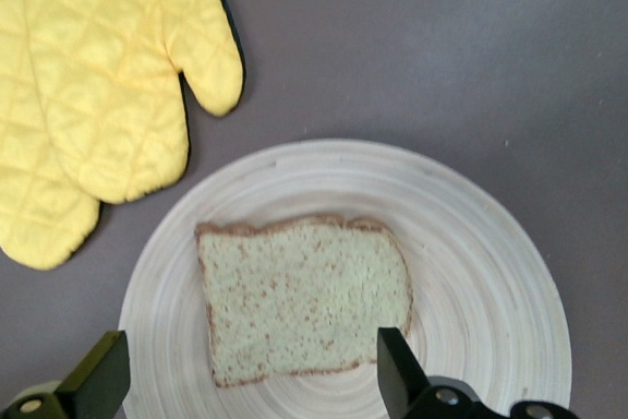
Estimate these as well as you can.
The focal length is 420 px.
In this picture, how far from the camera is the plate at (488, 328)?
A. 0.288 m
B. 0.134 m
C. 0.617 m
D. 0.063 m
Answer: A
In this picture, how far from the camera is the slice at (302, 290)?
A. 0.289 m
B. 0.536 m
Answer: A
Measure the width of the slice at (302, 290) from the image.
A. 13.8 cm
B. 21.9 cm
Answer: A
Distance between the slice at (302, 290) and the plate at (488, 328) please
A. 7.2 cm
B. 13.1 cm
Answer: B
